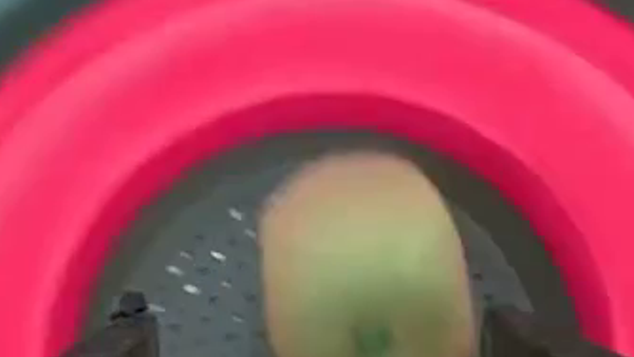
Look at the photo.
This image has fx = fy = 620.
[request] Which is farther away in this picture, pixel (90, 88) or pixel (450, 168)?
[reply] Pixel (450, 168).
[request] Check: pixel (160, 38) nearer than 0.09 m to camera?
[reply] No.
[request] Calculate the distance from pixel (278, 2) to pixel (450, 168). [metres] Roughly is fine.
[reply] 0.07 m.
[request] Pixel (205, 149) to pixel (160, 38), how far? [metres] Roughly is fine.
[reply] 0.04 m.
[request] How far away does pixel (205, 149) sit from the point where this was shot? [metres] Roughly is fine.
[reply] 0.19 m.
